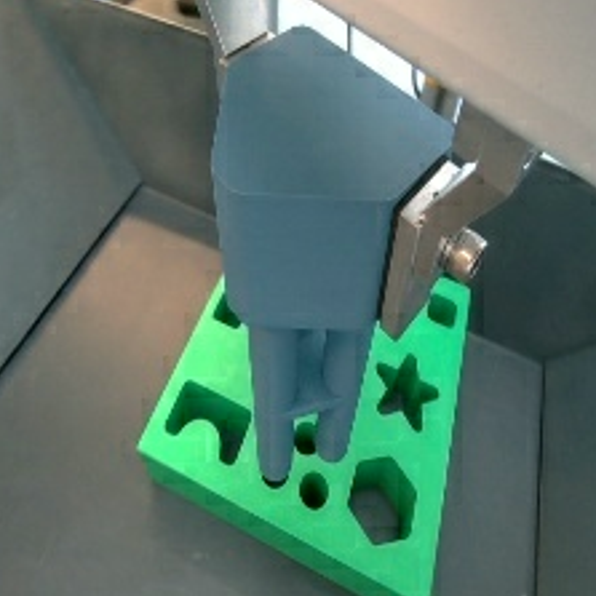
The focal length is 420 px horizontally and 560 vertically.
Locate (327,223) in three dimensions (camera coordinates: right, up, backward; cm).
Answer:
(0.8, 1.5, -11.1)

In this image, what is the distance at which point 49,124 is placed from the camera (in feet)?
1.525

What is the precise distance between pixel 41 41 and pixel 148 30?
0.135m

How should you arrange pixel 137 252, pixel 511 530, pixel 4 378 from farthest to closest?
pixel 137 252 > pixel 4 378 > pixel 511 530

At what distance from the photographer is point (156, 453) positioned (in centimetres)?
31.8

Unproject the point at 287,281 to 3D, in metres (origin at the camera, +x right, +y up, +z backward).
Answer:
(-0.003, 0.004, -0.124)

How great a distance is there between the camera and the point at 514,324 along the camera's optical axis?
0.427m

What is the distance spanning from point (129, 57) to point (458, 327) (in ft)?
1.342

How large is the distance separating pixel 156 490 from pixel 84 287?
0.648 ft

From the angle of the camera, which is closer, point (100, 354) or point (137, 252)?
point (100, 354)

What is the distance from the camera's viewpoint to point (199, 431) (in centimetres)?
32.8

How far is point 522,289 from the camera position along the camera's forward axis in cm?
40.8

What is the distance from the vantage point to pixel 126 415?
0.385 metres

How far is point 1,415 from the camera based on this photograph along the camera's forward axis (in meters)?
0.378

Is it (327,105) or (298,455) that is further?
(298,455)

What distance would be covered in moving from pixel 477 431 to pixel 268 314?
0.332m

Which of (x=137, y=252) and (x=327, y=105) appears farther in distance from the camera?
(x=137, y=252)

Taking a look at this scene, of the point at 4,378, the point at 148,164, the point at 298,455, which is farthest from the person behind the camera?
the point at 148,164

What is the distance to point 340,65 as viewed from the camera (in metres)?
0.133

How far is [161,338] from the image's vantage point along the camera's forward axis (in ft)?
1.397

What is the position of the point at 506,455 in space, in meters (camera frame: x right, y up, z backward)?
(0.196, -0.111, -0.384)

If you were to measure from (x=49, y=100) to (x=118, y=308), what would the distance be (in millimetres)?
197

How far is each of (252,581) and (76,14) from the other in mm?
475
